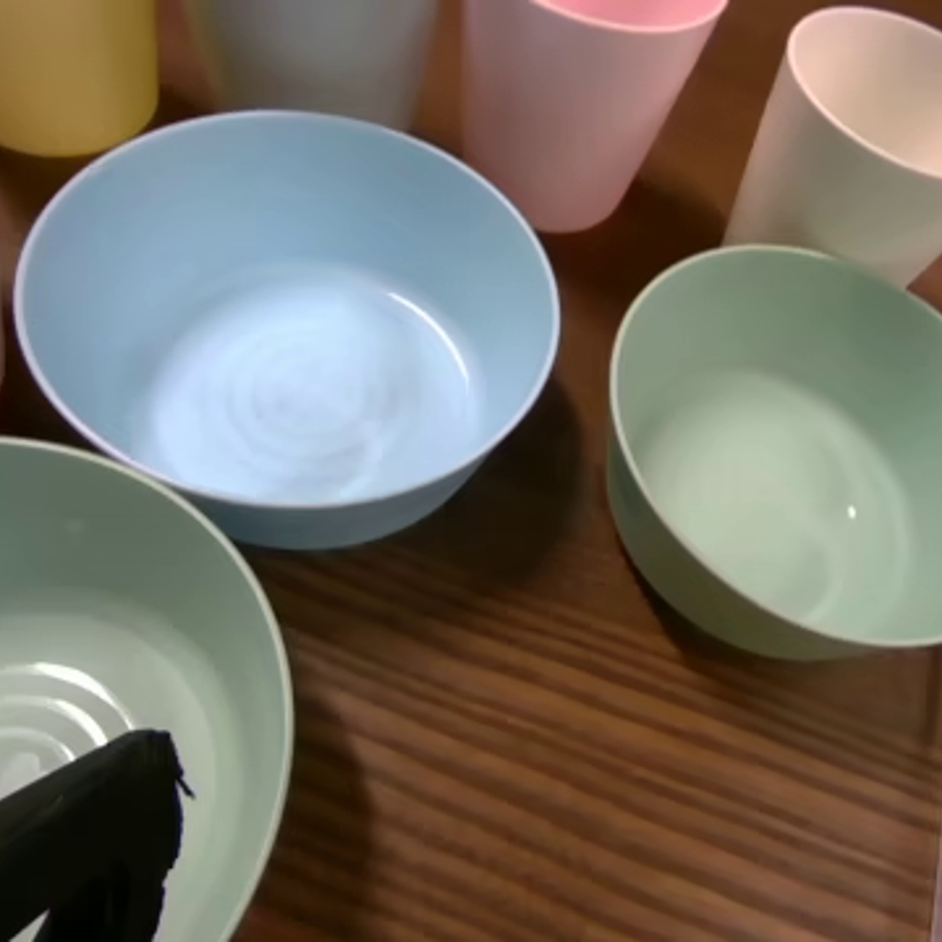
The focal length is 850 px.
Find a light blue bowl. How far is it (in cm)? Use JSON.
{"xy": [286, 286], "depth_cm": 25.1}
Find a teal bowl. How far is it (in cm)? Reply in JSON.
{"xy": [828, 480], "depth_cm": 26.2}
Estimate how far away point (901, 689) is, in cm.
23.2
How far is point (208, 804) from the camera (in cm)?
17.6
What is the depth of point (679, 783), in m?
0.204
